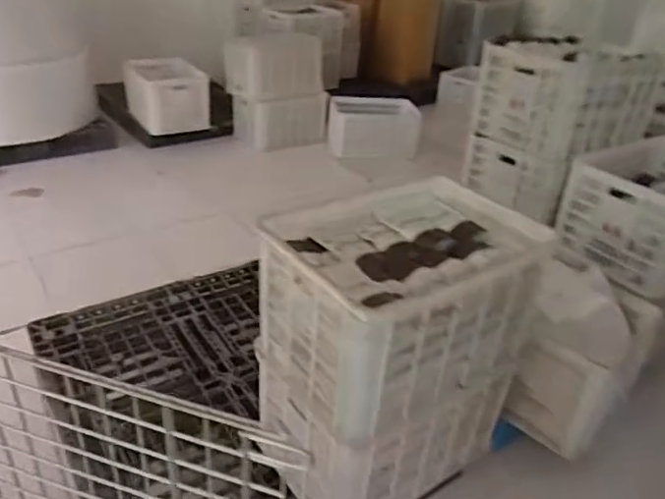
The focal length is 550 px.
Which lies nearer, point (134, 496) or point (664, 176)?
point (134, 496)

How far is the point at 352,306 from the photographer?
3.293ft

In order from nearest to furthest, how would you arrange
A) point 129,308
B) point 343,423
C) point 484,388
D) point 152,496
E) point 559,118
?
point 152,496
point 343,423
point 484,388
point 559,118
point 129,308

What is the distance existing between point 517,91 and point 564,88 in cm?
20.6

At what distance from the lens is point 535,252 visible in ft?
4.318

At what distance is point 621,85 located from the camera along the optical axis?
6.030ft

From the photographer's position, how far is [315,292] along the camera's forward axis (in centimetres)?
110.6

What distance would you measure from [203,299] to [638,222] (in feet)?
4.996

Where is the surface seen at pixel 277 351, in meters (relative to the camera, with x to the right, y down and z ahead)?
(-0.128, 0.239, 1.296)

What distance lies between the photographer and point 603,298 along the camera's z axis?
175.4 cm

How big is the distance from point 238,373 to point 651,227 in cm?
135.8

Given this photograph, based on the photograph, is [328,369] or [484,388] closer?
[328,369]

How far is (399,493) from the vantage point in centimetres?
139.2

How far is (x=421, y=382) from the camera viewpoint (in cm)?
117.6

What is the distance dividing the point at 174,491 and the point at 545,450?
1.204m

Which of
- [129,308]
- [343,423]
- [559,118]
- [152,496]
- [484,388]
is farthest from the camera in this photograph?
[129,308]

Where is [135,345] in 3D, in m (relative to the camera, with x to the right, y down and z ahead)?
(-0.672, 0.327, 1.881)

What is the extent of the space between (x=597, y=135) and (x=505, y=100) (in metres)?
0.361

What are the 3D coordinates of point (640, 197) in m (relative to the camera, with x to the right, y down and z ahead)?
(0.929, -0.156, 1.664)

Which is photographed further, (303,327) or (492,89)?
(492,89)

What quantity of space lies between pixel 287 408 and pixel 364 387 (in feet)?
1.066

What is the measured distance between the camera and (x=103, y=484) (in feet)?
2.646

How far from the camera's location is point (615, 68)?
1.872 meters
